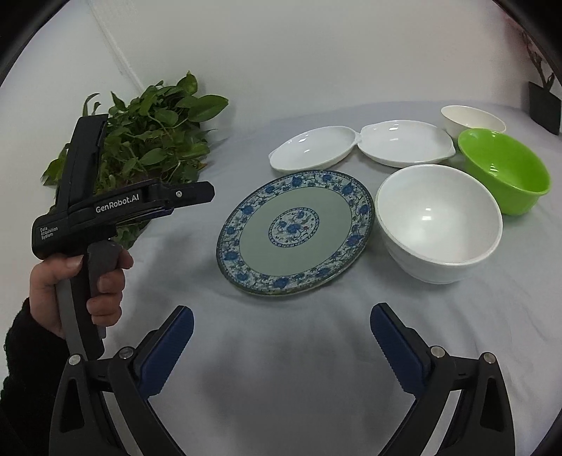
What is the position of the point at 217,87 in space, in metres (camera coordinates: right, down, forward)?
(-0.229, -0.532, 0.579)

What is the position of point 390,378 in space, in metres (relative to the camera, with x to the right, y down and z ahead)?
(0.082, 0.106, 0.125)

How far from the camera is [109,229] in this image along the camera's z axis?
15.1 centimetres

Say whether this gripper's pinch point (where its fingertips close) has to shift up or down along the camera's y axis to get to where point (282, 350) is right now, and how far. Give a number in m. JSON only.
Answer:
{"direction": "down", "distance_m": 0.062}

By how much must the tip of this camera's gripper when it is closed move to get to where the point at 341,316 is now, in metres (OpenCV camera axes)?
(0.050, 0.031, 0.050)

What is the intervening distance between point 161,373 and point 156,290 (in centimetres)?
31.4

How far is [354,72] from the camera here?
1.459ft

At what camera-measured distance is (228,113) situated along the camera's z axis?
0.652 metres

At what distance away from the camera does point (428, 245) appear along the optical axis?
0.601ft

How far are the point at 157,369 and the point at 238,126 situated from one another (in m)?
0.788

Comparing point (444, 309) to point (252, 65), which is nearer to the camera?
point (444, 309)

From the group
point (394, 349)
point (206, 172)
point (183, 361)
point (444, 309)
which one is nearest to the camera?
point (394, 349)

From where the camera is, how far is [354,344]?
158mm

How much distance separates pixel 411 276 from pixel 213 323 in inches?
8.54

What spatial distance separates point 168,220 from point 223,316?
13.27 inches

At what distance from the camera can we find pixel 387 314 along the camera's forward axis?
91 mm

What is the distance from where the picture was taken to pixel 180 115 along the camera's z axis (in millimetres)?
564

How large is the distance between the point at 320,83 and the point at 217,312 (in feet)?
2.096

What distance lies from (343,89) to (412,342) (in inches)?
26.01

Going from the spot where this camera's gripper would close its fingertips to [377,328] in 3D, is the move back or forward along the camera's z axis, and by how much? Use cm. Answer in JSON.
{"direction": "back", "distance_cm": 3.1}

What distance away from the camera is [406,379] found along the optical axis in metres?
0.064

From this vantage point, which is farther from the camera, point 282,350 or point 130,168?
point 130,168

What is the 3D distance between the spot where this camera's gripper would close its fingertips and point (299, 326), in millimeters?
75

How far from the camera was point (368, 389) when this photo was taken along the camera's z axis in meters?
0.127

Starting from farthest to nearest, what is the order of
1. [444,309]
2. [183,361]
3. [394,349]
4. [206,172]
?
1. [206,172]
2. [183,361]
3. [444,309]
4. [394,349]

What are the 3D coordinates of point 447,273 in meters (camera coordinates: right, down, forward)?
(0.115, 0.023, 0.118)

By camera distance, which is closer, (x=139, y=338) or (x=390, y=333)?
(x=390, y=333)
